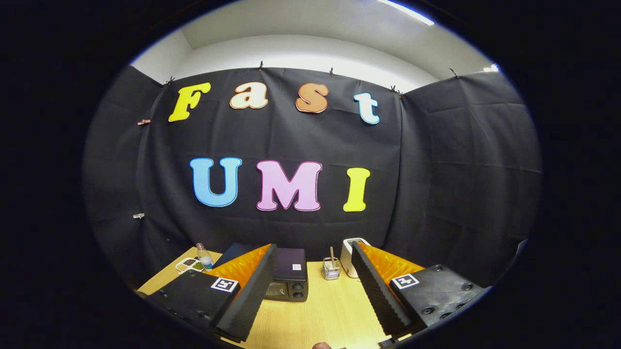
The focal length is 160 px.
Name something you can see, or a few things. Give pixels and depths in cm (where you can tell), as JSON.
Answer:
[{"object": "clear bottle", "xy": [204, 256]}, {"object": "wooden table", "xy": [325, 310]}, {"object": "white appliance", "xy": [347, 255], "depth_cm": 70.2}, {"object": "dark toaster oven", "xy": [287, 276]}]

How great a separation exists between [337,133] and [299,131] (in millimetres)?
224

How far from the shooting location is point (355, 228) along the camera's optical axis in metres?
0.943

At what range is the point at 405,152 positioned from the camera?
96.8cm

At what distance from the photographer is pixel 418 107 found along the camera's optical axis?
2.785ft

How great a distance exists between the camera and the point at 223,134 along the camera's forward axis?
0.745 metres

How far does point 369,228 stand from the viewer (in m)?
0.967

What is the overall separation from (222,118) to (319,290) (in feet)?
3.779

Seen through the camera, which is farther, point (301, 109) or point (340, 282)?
point (301, 109)

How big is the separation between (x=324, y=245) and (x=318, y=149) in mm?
675

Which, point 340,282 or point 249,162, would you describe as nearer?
point 340,282

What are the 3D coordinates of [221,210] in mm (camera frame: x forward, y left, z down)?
(773, 540, 221)

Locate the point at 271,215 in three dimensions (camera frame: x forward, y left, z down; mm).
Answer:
(833, 245, 249)

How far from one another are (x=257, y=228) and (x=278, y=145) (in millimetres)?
552

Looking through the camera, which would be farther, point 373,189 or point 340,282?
point 373,189

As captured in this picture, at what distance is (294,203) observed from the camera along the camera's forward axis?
855 mm

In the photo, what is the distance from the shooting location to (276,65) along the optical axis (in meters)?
0.762

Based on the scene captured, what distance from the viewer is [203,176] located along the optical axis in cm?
73.8
